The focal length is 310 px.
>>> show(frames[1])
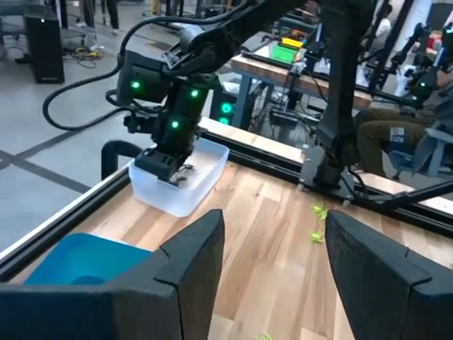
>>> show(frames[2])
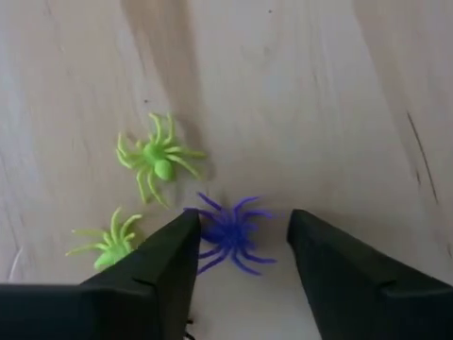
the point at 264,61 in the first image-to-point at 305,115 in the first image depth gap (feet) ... 3.3
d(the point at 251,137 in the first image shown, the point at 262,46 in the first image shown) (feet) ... 4.5
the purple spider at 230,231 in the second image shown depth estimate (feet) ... 0.3
